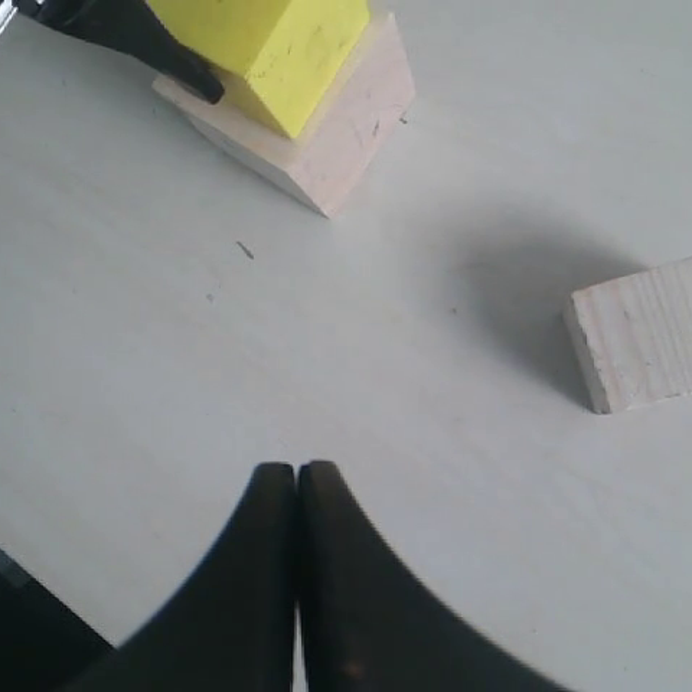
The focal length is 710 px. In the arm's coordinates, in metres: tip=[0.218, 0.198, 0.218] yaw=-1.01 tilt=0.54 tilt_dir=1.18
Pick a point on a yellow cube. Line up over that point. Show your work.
Yellow cube: at (278, 51)
Going straight down, the gripper lands at: (440, 424)
Offset right in the image ~ -0.045 m
Offset up in the image ~ 0.138 m
Image right, in the arm's axes = (cos(yaw), sin(yaw)) = (cos(-1.01), sin(-1.01)) = (0.532, -0.847)
Image up, in the arm's axes = (-sin(yaw), cos(yaw)) = (0.847, 0.532)
Move = offset right * image right + offset up * image up = -0.045 * (0.532, -0.847) + 0.138 * (0.847, 0.532) = (0.093, 0.112) m
Goal = tip + move = (0.218, 0.198) + (0.093, 0.112) = (0.311, 0.310) m
Length of the move = sqrt(0.093**2 + 0.112**2) = 0.146 m
Lined up to begin with (within 0.02 m)? 0.146 >= 0.02, so no
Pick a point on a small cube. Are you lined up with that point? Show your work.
Small cube: at (650, 330)
Going straight down, the gripper lands at: (440, 424)
Offset right in the image ~ 0.084 m
Offset up in the image ~ 0.043 m
Image right, in the arm's axes = (cos(yaw), sin(yaw)) = (cos(-1.01), sin(-1.01)) = (0.532, -0.847)
Image up, in the arm's axes = (-sin(yaw), cos(yaw)) = (0.847, 0.532)
Move = offset right * image right + offset up * image up = 0.084 * (0.532, -0.847) + 0.043 * (0.847, 0.532) = (0.081, -0.048) m
Goal = tip + move = (0.218, 0.198) + (0.081, -0.048) = (0.299, 0.150) m
Length of the move = sqrt(0.081**2 + (-0.048)**2) = 0.094 m
Lined up (within 0.02 m)? 0.094 >= 0.02, so no
